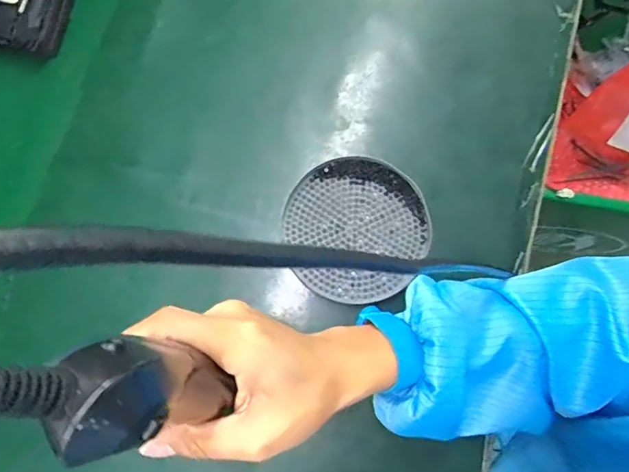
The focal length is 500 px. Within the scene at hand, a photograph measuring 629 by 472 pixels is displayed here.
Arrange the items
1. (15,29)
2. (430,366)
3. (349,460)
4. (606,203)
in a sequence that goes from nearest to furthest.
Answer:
(430,366)
(349,460)
(15,29)
(606,203)

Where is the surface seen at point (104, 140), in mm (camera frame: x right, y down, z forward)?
(-177, -81, 426)

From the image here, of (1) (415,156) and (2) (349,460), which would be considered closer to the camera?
(2) (349,460)

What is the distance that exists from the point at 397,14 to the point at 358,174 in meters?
0.174

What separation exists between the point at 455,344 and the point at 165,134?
29.1 centimetres

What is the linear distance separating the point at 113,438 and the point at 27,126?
36.5 cm

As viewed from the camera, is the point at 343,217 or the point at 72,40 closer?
the point at 343,217

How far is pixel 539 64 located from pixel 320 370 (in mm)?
319

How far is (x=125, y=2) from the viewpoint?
44.3 cm

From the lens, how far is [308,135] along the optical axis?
41.5 cm

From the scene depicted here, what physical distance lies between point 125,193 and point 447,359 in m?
0.292

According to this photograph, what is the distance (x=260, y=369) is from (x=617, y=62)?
0.660 metres

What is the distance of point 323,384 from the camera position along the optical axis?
0.853 ft

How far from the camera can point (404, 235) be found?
389mm

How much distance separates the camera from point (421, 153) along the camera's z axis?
42.0 cm

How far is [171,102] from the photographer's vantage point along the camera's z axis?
16.73 inches

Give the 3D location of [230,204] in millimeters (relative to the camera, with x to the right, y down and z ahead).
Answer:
(-69, -26, 411)

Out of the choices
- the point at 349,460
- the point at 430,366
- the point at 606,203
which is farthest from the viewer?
the point at 606,203

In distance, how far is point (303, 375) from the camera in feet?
0.830

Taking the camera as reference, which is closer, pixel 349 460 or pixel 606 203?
pixel 349 460

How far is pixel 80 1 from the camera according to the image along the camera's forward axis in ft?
1.469

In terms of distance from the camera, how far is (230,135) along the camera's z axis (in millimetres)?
419

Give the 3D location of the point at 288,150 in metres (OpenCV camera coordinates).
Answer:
(-0.021, -0.071, 0.414)
